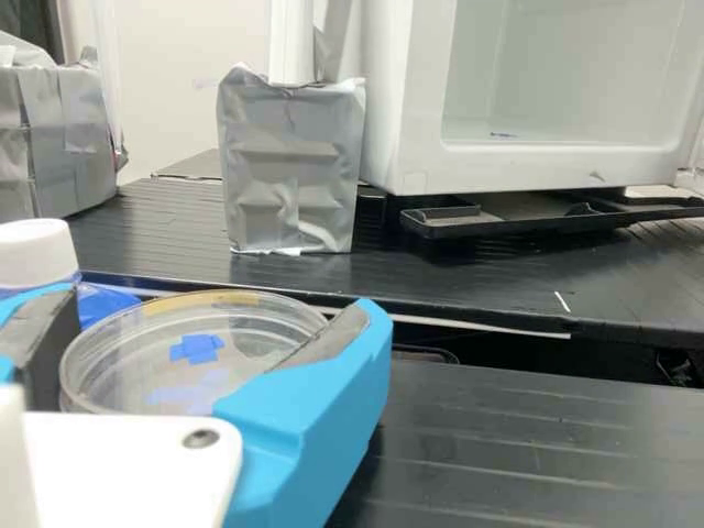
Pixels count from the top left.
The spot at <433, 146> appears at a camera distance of 34.3 cm.
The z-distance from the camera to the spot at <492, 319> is 26.8 cm.
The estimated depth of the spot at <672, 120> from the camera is 45.8 cm.
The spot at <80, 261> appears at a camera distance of 31.4 cm.
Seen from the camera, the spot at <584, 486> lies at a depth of 14.5 cm.
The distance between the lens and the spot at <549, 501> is 14.0 cm.
